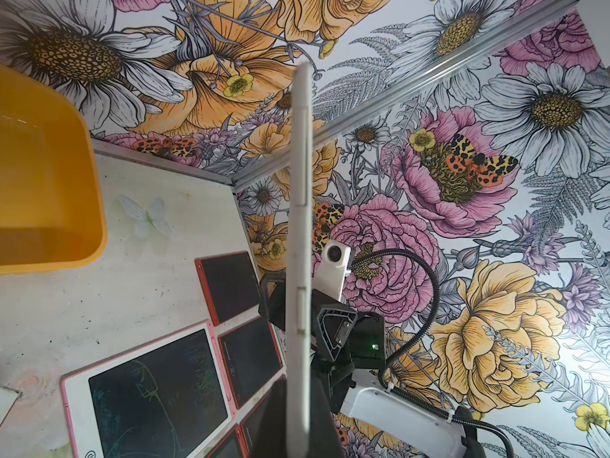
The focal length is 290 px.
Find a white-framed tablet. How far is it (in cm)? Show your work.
Position in the image: (150, 408)
Endpoints: (73, 450), (226, 391)
Apparent size = √((226 − 73)² + (450 − 391)²) = 164 px
Real size ≈ 27.0 cm
Distance from the camera = focal length × real size ÷ apparent size = 290 × 27.0 ÷ 164 = 47.7 cm
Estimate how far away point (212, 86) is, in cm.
54.0
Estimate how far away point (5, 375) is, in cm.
32.0
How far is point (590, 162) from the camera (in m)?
0.653
